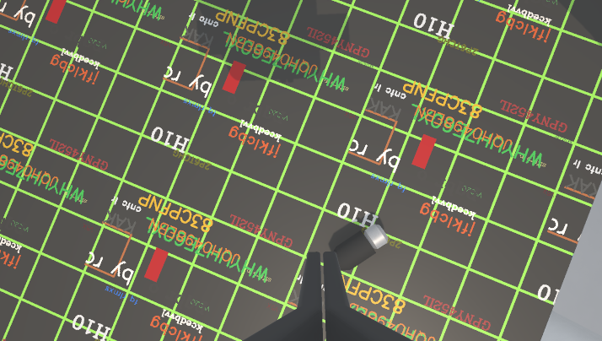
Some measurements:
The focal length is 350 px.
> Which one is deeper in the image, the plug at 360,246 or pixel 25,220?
pixel 25,220
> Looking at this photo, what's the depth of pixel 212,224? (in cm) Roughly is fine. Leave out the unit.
28
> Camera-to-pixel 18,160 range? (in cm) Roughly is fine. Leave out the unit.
30
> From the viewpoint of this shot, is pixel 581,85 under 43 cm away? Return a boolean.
true
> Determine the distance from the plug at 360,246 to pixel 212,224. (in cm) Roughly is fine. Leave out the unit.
12
